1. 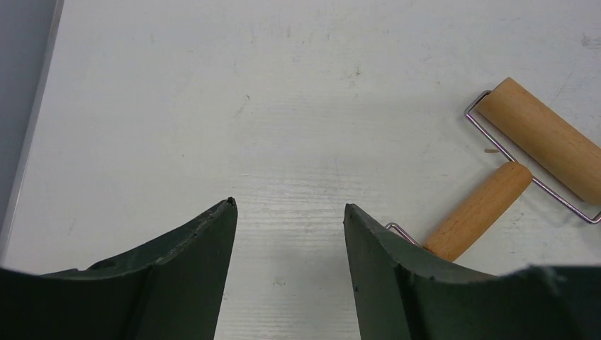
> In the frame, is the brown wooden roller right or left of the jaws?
right
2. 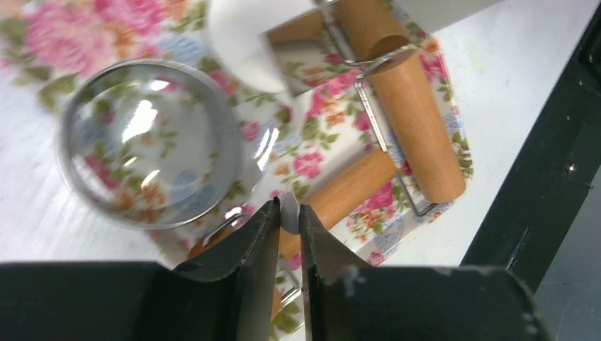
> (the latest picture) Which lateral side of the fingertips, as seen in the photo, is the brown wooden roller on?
right
